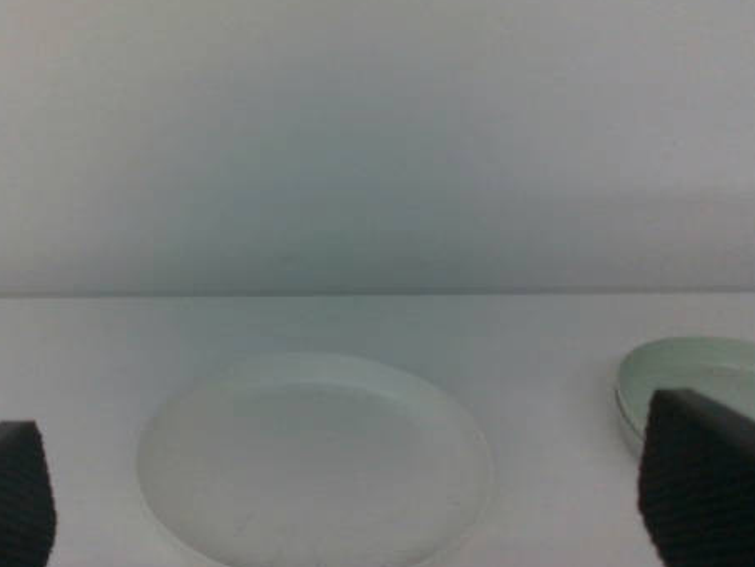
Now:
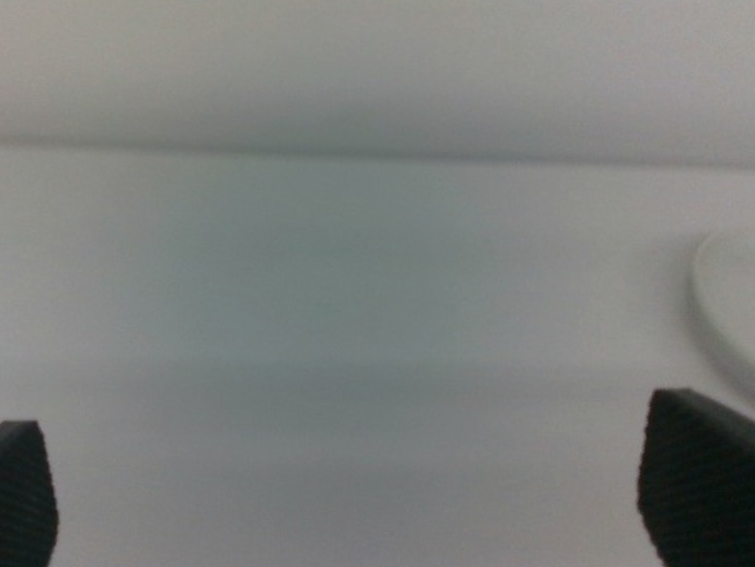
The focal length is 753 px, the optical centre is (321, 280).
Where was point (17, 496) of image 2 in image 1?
on the gripper
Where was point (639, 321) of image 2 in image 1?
[565, 440]
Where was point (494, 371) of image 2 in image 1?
[428, 498]
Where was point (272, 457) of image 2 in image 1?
out of view
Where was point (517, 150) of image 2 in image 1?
[438, 291]
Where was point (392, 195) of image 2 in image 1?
[320, 335]
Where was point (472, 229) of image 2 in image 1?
[399, 362]
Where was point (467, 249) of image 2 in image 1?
[395, 381]
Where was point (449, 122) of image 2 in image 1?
[371, 267]
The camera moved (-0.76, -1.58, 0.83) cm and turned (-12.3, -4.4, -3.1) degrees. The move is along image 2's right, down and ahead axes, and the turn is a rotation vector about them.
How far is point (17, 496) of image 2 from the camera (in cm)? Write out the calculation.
Match in image 1: it moves with the camera, so can't triangulate
Estimated depth ≈ 10.8 cm
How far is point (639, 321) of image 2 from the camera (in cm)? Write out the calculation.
Match in image 1: (565, 440)
Lens distortion: small
Without the rotation = (565, 440) rotated by (12.3, 4.4, 3.1) degrees = (619, 293)
Disparity in y = 293 - 321 = -28 px
Pixels from centre = 293 - 280 = 13 px
Depth = (focal length * move down - pixels from centre * move ahead) / disparity = (753 * (-1.58) - 13 * 0.83) / (-28) = (-1189.74 - 10.79) / (-28) = -1200.53 / (-28) = 42.9 cm
